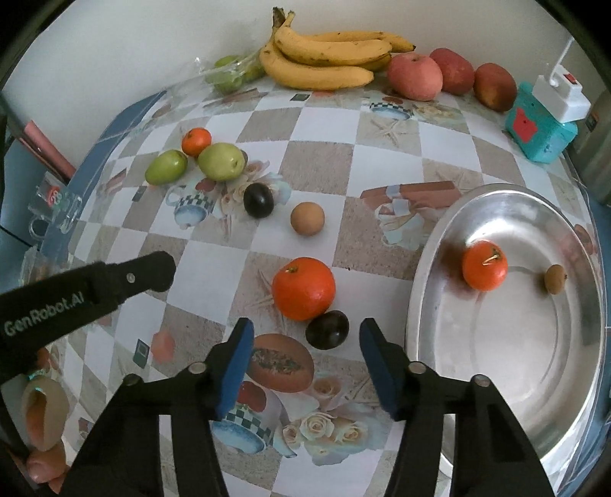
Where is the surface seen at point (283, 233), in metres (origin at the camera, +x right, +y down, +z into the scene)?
(-0.017, -0.024, 0.186)

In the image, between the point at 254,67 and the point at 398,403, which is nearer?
the point at 398,403

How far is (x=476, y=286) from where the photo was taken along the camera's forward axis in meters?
0.131

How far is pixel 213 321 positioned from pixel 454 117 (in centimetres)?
34.5

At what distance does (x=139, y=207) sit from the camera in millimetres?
237

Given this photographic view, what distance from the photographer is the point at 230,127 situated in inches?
9.81

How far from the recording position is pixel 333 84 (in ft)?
0.763

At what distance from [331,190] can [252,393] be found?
0.172m

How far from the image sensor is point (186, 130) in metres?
0.270

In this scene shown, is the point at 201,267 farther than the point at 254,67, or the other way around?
the point at 254,67

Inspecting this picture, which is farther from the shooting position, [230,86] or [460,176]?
[230,86]

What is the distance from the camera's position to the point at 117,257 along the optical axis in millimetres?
217

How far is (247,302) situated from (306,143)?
162 millimetres

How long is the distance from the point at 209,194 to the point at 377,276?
0.578 feet

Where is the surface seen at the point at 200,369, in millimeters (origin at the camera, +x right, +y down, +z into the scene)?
(-37, 38, 72)

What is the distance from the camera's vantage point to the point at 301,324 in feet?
0.524

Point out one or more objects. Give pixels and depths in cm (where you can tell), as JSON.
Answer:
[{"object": "small orange", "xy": [196, 141], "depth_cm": 22.1}, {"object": "large orange", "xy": [303, 288], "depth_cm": 13.4}, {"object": "small brown fruit", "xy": [554, 278]}, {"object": "turquoise box", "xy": [539, 129]}, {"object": "silver metal dish", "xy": [427, 290], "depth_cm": 12.6}]

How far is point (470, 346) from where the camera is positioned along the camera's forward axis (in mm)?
131
